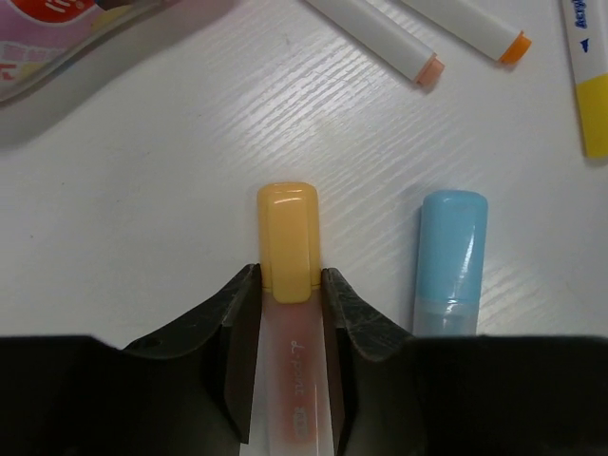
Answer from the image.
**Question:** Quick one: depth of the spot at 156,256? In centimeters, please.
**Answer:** approx. 15.3 centimeters

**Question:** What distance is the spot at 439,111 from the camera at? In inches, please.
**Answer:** approx. 5.9 inches

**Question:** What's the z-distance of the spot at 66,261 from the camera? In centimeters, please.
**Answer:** approx. 15.4 centimeters

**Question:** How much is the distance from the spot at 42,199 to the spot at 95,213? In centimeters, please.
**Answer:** approx. 2.3 centimeters

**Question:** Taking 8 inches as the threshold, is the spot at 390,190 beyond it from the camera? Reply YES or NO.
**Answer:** NO

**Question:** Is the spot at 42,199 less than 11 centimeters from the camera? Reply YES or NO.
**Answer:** NO

